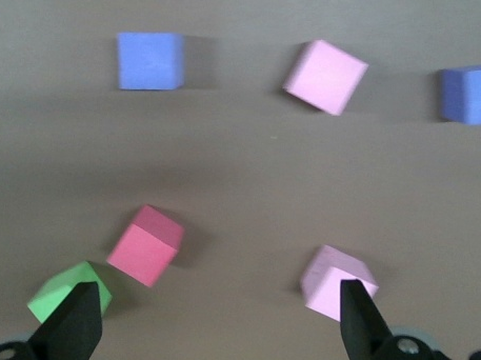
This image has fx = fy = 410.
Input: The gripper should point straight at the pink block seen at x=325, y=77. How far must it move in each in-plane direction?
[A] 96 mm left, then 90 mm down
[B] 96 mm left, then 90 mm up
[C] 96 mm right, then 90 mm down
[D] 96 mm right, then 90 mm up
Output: D
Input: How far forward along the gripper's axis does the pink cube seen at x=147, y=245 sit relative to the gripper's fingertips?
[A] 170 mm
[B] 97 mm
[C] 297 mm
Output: C
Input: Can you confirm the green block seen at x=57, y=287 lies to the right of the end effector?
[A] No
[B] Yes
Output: A
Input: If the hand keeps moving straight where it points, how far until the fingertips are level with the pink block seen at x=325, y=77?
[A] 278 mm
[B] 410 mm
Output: A
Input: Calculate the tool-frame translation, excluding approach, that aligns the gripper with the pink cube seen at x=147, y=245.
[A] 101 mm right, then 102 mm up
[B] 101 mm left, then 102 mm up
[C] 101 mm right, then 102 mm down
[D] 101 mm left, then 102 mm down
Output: D
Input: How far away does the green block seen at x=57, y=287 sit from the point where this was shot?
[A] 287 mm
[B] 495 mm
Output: B
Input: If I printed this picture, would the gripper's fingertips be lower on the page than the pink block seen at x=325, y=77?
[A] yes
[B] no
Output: A
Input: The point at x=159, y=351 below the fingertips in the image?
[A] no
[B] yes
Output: B
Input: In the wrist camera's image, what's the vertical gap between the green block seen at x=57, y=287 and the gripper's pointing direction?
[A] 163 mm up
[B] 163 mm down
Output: B
